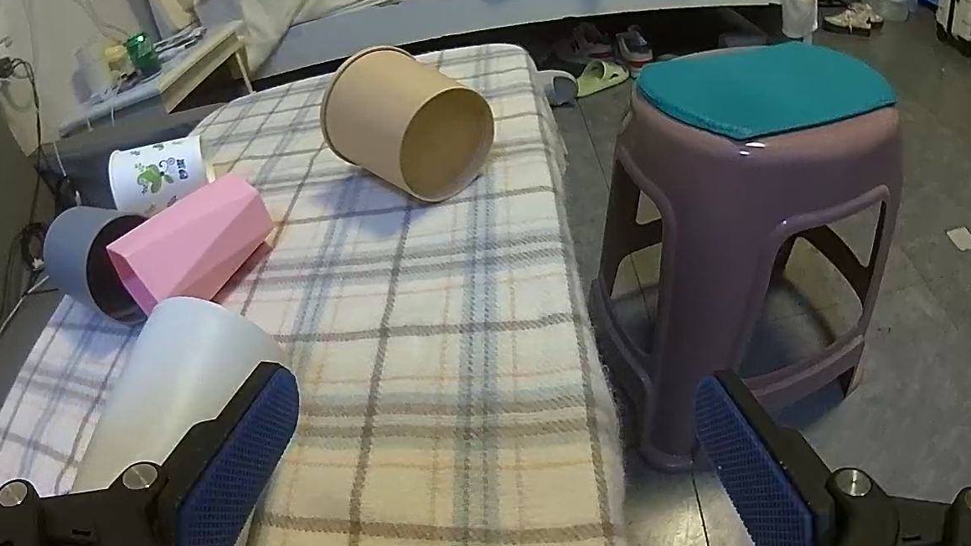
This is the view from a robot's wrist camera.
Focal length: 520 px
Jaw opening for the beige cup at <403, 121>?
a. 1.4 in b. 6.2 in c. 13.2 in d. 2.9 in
d. 2.9 in

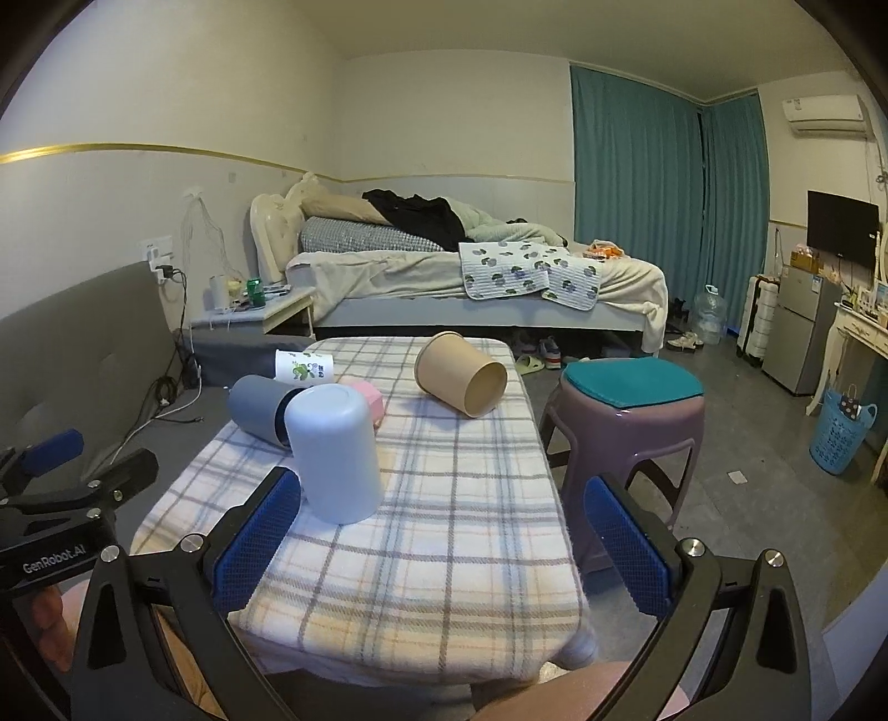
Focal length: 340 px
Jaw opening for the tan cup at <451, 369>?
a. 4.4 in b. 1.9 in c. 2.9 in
c. 2.9 in

